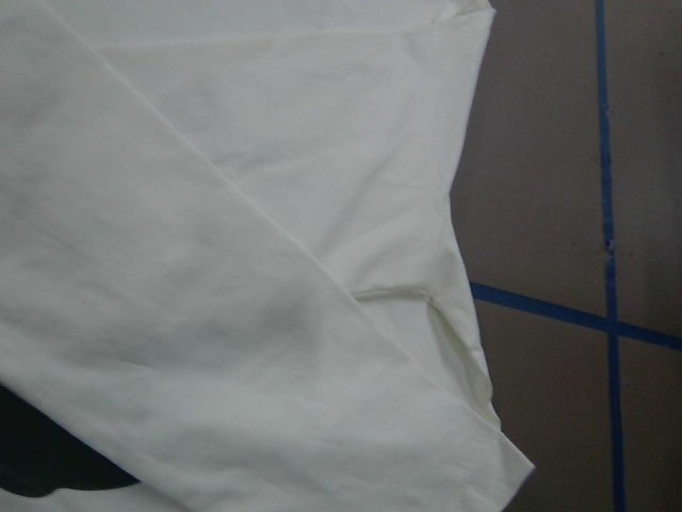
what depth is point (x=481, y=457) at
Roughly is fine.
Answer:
262 millimeters
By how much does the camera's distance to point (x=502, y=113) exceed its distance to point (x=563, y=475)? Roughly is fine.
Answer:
49 millimeters
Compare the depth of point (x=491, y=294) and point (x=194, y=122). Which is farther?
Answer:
point (x=491, y=294)
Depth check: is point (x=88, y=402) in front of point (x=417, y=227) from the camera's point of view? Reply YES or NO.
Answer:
YES
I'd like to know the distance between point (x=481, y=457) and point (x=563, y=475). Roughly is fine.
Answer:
76 millimeters
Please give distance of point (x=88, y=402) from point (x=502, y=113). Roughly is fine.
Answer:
307 millimeters
